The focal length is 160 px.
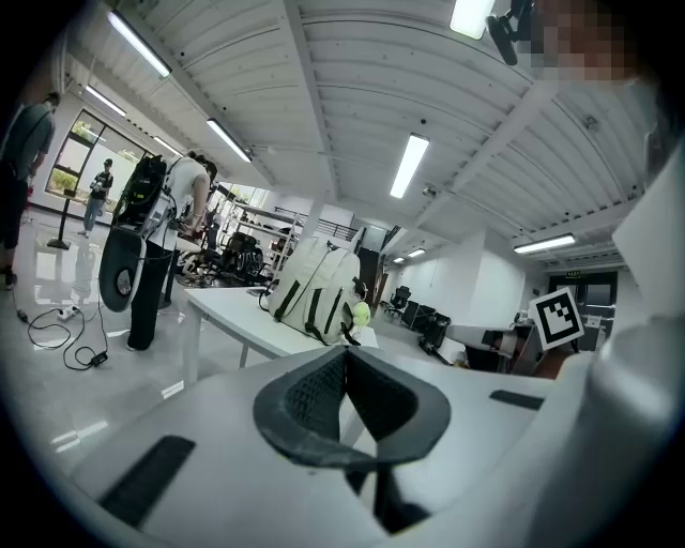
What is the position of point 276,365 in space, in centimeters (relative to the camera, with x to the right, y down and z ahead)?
(-3.7, 5.2, 7.5)

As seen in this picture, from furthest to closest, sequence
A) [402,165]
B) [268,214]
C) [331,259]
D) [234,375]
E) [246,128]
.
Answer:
[268,214], [246,128], [402,165], [331,259], [234,375]

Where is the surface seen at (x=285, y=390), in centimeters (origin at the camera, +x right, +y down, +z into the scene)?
(-2.5, 5.0, 5.5)

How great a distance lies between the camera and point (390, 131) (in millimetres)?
1644

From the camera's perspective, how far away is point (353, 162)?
2312 millimetres

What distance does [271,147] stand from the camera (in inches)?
88.68

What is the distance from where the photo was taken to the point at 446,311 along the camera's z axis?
3378mm

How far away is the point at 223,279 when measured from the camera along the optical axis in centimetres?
295.4

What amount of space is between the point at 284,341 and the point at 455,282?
405.3cm

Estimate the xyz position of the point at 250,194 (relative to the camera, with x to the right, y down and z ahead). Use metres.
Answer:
(-2.684, -2.098, 3.991)

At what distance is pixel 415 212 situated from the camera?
11.417 feet

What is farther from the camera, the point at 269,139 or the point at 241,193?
the point at 241,193

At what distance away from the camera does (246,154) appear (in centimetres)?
233.6

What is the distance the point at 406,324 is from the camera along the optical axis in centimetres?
392.9

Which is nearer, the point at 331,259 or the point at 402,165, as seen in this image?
the point at 331,259

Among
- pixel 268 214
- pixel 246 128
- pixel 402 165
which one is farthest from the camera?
pixel 268 214

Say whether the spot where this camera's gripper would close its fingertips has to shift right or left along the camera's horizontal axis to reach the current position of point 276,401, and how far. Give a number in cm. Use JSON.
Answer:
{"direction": "left", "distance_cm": 3.4}

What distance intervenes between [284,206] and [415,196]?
332.6 cm

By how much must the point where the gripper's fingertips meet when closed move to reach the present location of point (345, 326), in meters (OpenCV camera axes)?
(-0.010, 0.170, 0.482)

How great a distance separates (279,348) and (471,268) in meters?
3.878

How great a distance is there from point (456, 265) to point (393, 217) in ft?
6.440

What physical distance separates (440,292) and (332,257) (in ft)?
13.312

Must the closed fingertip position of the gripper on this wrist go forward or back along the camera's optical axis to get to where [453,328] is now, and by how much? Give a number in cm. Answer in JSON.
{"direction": "forward", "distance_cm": 10.6}

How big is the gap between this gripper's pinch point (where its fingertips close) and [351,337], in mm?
539

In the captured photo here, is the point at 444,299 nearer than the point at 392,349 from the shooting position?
No

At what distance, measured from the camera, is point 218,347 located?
1196 mm

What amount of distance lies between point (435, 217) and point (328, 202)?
2.575m
